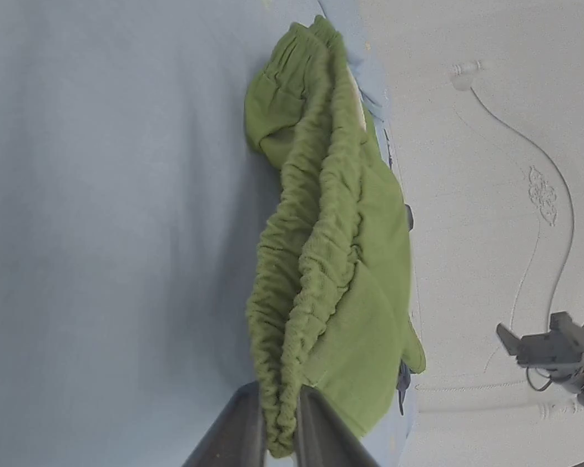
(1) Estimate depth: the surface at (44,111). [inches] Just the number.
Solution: 2.1
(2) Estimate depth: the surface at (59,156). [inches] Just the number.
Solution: 2.3
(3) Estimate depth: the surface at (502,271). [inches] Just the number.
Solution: 32.5
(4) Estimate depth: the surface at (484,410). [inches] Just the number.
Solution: 27.6
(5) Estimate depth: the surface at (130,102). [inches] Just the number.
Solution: 3.2
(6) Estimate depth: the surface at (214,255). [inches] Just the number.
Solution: 4.4
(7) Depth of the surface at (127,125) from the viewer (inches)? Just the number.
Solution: 3.1
